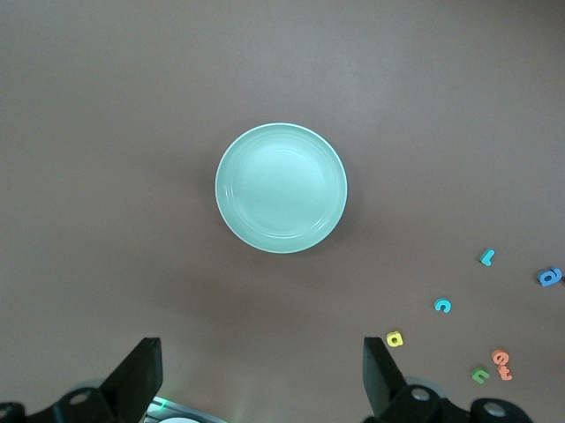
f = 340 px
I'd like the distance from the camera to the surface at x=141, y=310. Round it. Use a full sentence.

The camera's distance to the surface at x=141, y=310 comes out to 24 inches.

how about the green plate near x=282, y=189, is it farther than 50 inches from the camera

no

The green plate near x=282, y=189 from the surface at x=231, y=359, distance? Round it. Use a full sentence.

The distance separating the green plate near x=282, y=189 and the surface at x=231, y=359 is roughly 13 inches.

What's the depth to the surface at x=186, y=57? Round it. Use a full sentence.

The surface at x=186, y=57 appears at a camera distance of 19 inches.

